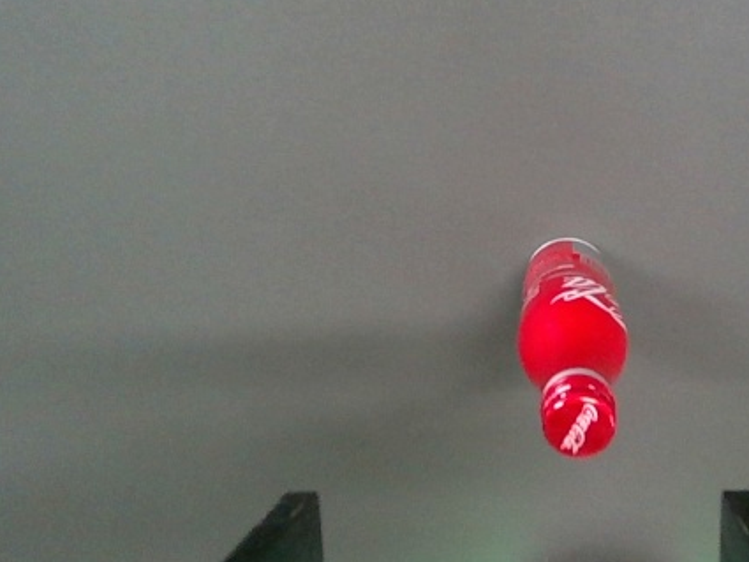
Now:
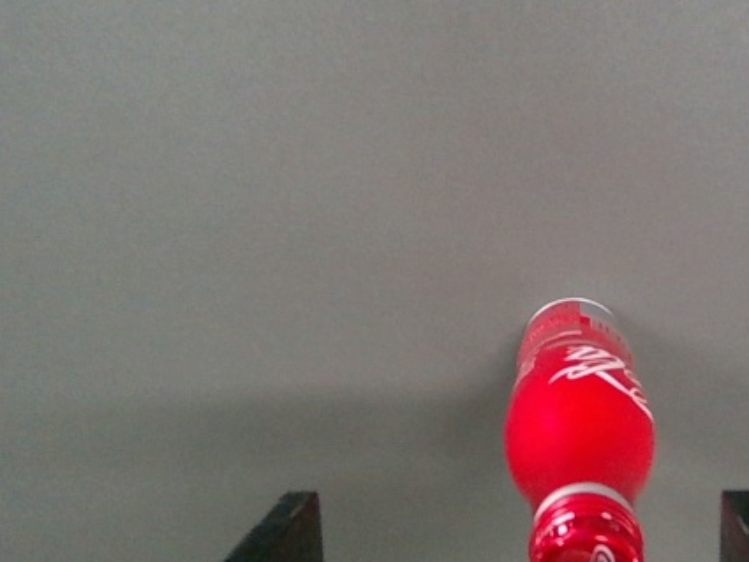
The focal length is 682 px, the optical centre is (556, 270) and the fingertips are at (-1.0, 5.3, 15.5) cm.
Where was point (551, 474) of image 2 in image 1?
[553, 363]
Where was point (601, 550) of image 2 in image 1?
[588, 407]
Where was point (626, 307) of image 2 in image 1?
[610, 246]
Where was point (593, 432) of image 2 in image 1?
[582, 336]
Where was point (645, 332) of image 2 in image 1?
[626, 265]
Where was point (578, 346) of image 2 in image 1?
[571, 276]
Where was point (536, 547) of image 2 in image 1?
[545, 407]
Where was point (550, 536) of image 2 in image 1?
[555, 399]
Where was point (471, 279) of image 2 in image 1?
[483, 223]
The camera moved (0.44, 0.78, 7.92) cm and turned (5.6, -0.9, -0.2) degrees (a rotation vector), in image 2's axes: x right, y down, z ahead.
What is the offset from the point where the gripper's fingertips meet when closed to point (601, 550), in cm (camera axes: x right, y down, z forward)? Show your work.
Same point in image 1: (588, 407)
Lens distortion: small
Without the rotation = (588, 407) rotated by (-5.6, 0.9, 0.2) degrees = (599, 478)
Shift in y = 478 - 550 = -72 px
Pixels from centre = 478 - 270 = 208 px
Depth = (focal length * move down - pixels from centre * move ahead) / shift = (682 * 0.78 - 208 * 7.92) / (-72) = (531.96 - 1647.36) / (-72) = -1115.4 / (-72) = 15.5 cm
Right of the camera = (x - centre x) * depth / focal length = (601 - 556) * 15.5 / 682 = 1.0 cm
Down from the camera = (y - centre y) * depth / focal length = (550 - 270) * 15.5 / 682 = 6.4 cm
Offset = (right, down, depth) - fingertips = (1.0, 6.4, 15.5) - (-1.0, 5.3, 15.5) = (2.0, 1.1, 0.0) cm
Between the fingers? maybe
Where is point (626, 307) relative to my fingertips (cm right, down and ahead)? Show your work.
Same point in image 1: (610, 246)
Lens distortion: small
Without the rotation = (610, 246) rotated by (-5.6, 0.9, 0.2) degrees = (621, 313)
Shift in y = 313 - 307 = 6 px, too small to triangulate
Depth ~ 33.2 cm
Right of the camera = (x - centre x) * depth / focal length = (626 - 556) * 33.2 / 682 = 3.4 cm
Down from the camera = (y - centre y) * depth / focal length = (307 - 270) * 33.2 / 682 = 1.8 cm
Offset = (right, down, depth) - fingertips = (3.4, 1.8, 33.2) - (-1.0, 5.3, 15.5) = (4.4, -3.5, 17.7) cm
Between the fingers? no
